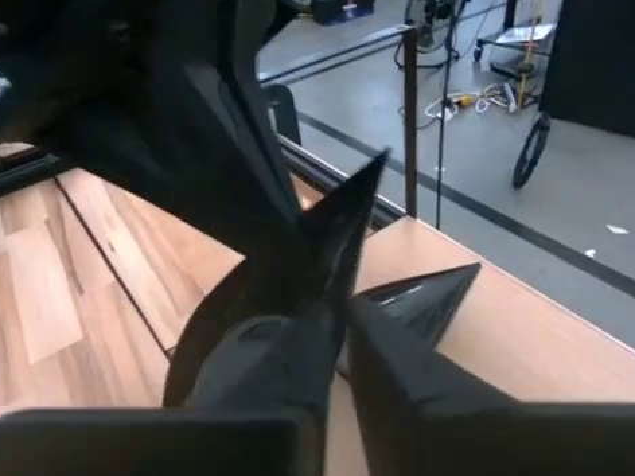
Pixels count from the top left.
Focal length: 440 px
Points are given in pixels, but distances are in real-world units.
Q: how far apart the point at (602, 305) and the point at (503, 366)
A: 132.9 cm
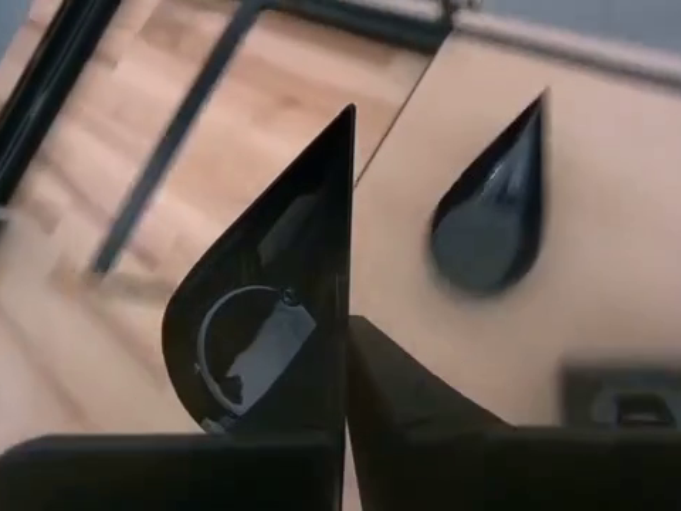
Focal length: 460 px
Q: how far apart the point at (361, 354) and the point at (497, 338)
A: 16.5 cm
